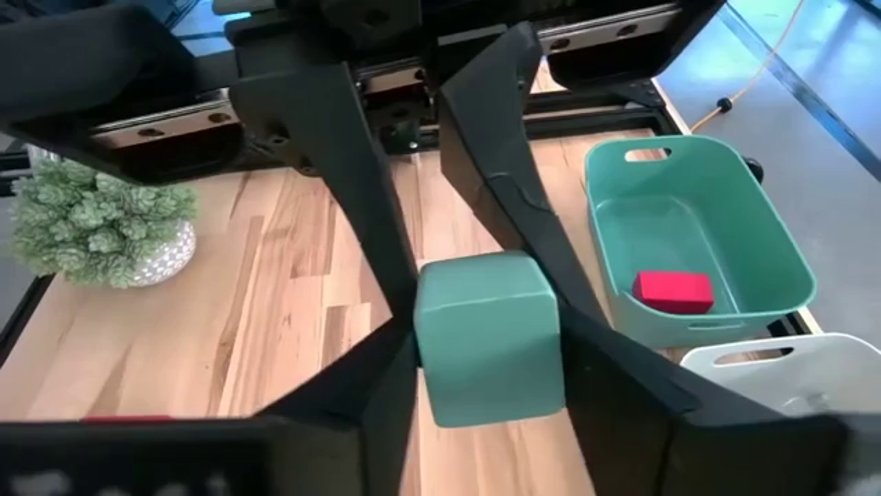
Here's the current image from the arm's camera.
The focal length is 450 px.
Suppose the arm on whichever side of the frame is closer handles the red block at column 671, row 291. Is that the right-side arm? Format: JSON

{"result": "yes"}

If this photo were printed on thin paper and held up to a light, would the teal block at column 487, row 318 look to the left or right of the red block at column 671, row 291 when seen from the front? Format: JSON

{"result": "left"}

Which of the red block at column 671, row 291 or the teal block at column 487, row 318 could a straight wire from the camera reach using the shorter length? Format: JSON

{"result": "the teal block"}

